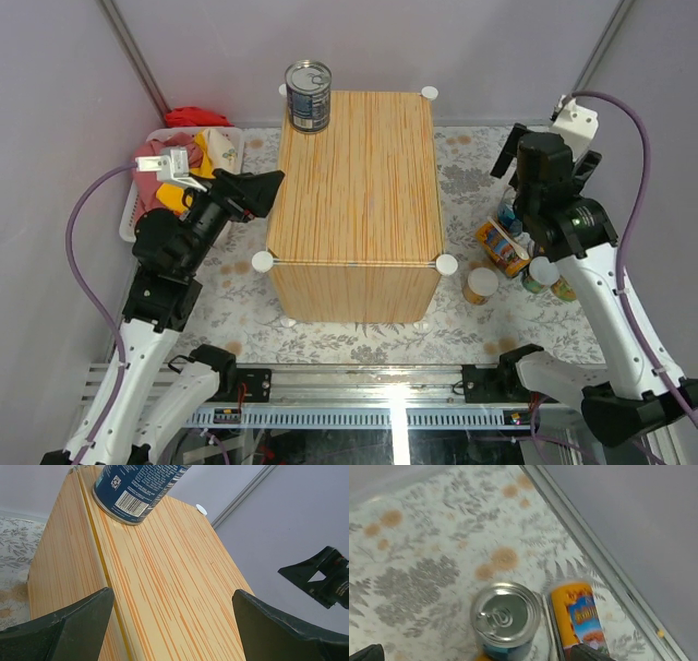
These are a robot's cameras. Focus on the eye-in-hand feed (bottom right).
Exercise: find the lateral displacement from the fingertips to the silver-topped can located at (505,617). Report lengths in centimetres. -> right: 3 cm
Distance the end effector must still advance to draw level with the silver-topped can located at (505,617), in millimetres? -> 167 mm
